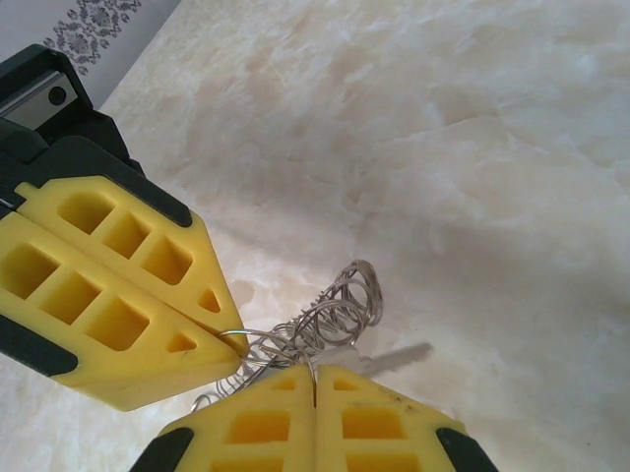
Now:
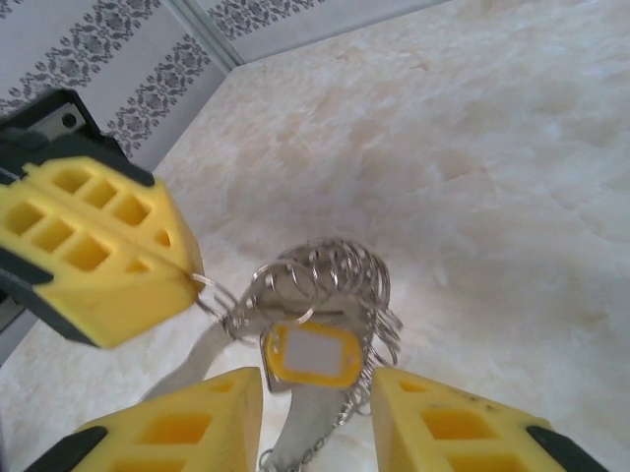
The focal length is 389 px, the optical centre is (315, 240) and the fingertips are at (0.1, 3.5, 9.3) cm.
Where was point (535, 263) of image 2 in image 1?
[555, 233]
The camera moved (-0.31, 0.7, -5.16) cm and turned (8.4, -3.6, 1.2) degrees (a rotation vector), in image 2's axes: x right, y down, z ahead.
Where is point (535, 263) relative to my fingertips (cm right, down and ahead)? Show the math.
Same point in image 1: (555, 233)
Lens distortion: small
Without the rotation = (555, 233) rotated by (-8.4, 3.6, -1.2) degrees = (593, 286)
Disparity in x = 593 - 535 = 58 px
Pixels from centre = 593 - 315 = 278 px
Depth = (focal length * move right - pixels from centre * move ahead) / disparity = (389 * (-0.31) - 278 * (-5.16)) / 58 = (-120.59 - (-1434.48)) / 58 = 1313.89 / 58 = 22.7 cm
Right of the camera = (x - centre x) * depth / focal length = (535 - 315) * 22.7 / 389 = 12.8 cm
Down from the camera = (y - centre y) * depth / focal length = (263 - 240) * 22.7 / 389 = 1.3 cm
Offset = (right, down, depth) - fingertips = (12.8, 1.3, 22.7) - (0.1, 3.5, 9.3) = (12.7, -2.2, 13.4) cm
Between the fingers? no
